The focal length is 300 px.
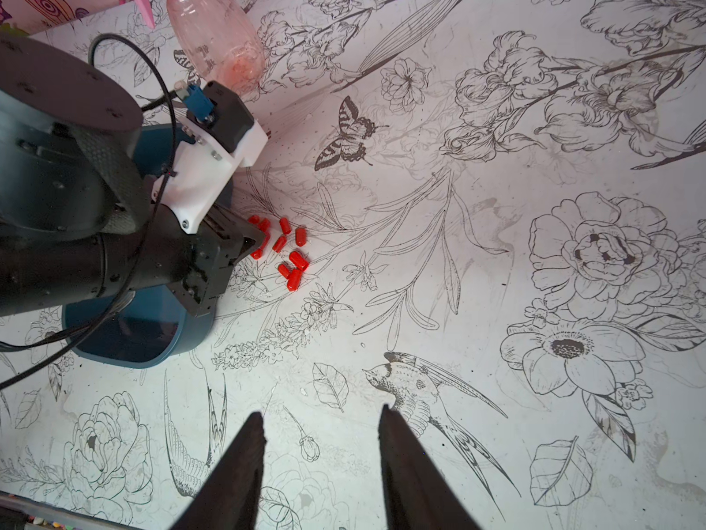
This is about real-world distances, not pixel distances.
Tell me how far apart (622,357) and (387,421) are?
0.27m

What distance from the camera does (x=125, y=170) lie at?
0.438ft

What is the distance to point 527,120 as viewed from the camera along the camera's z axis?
31.0cm

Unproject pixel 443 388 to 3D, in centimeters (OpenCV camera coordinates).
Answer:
(8.0, 10.4, 28.3)

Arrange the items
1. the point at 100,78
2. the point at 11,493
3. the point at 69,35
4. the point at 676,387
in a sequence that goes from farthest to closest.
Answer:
1. the point at 69,35
2. the point at 11,493
3. the point at 676,387
4. the point at 100,78

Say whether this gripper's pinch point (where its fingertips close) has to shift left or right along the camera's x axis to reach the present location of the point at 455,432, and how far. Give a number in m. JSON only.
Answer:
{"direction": "right", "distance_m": 0.097}

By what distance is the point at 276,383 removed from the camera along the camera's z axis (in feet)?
1.02

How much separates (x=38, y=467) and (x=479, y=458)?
524 millimetres

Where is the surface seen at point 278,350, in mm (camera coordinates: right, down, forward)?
(-82, 86, 315)

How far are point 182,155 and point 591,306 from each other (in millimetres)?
342

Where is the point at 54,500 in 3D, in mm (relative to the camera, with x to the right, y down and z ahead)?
(-368, 271, 334)

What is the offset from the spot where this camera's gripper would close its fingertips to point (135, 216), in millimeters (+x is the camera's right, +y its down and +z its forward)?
(-113, -75, 60)

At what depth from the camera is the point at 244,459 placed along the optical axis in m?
0.07

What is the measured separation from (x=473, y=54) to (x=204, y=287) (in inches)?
13.78

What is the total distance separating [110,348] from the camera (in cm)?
30.1

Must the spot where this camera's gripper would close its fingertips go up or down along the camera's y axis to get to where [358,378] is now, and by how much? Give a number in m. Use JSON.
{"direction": "down", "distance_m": 0.054}

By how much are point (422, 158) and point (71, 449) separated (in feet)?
1.75

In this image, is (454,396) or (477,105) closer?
(454,396)

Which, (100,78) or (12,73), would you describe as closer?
(12,73)

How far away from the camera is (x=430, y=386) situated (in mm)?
285

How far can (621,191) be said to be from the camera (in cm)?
28.5

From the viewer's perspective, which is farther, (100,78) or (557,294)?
(557,294)

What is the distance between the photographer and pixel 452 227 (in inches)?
12.03

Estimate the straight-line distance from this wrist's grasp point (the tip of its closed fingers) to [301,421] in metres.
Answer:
0.23

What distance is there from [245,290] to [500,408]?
0.27 m

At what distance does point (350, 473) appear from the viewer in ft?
0.93

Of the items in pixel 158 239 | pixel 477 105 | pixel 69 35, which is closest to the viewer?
pixel 158 239
